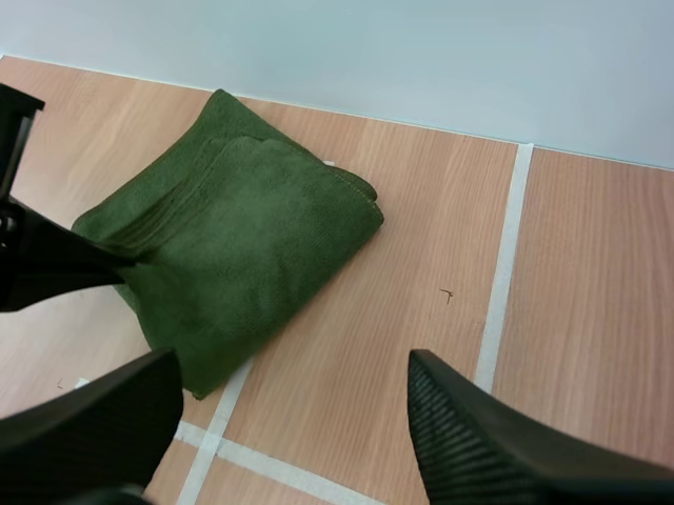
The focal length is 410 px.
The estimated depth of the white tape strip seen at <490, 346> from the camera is 29 cm.
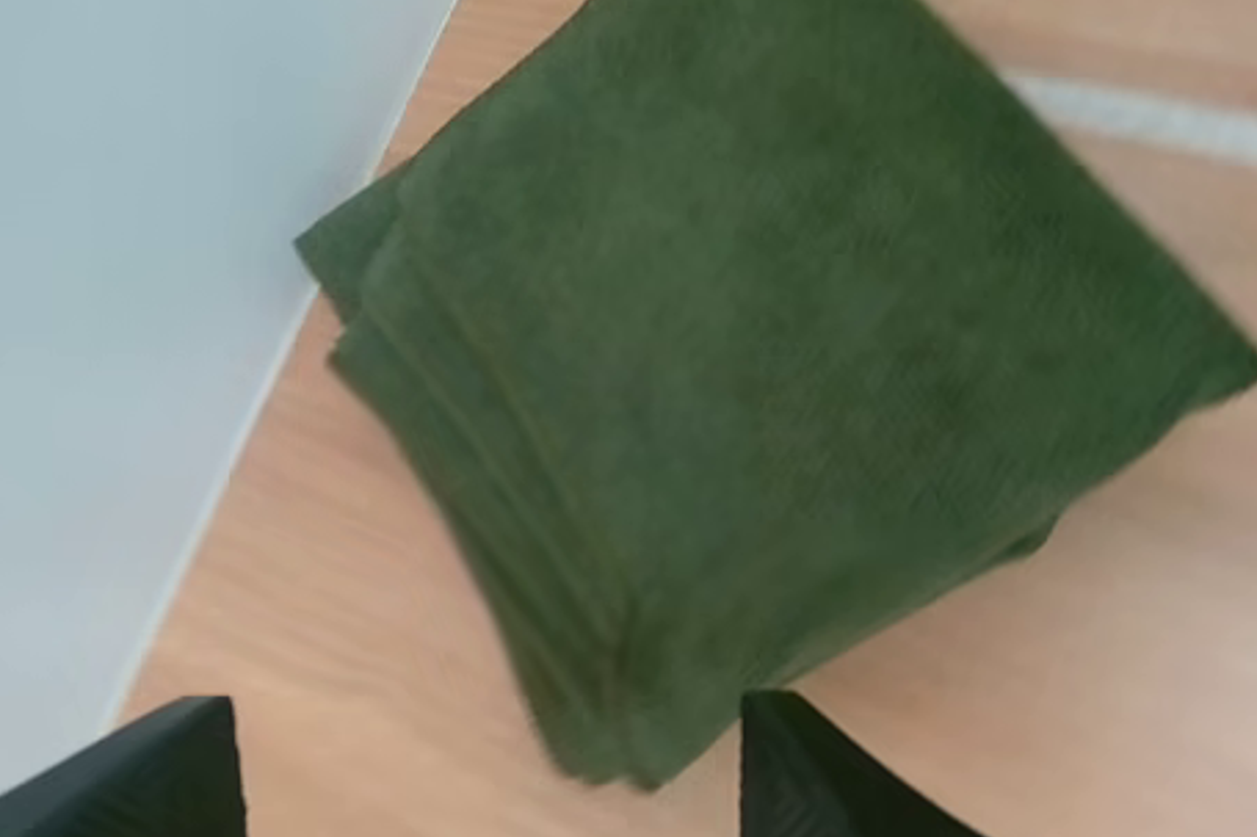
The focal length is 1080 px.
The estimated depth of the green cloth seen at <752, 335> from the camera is 27 cm.
